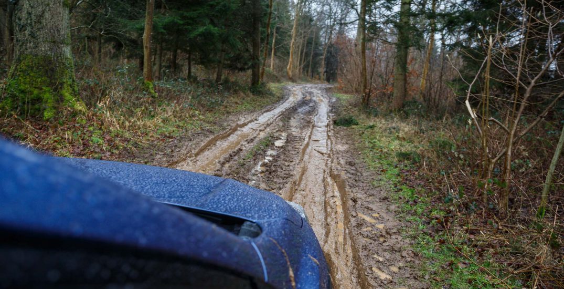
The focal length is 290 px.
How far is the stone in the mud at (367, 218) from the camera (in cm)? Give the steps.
Edge pixels: (356, 212), (375, 223)
Actual size ≈ 34.5 cm
Size in the image = √((375 - 356)² + (223 - 212)²) = 22 px
Depth = focal length × actual size / size in the image = 290 × 34.5 / 22 = 454.8 cm
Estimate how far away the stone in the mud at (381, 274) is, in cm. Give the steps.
Edge pixels: (371, 268), (391, 279)
Actual size ≈ 26.4 cm
Size in the image = √((391 - 371)² + (279 - 268)²) = 23 px
Depth = focal length × actual size / size in the image = 290 × 26.4 / 23 = 332.9 cm
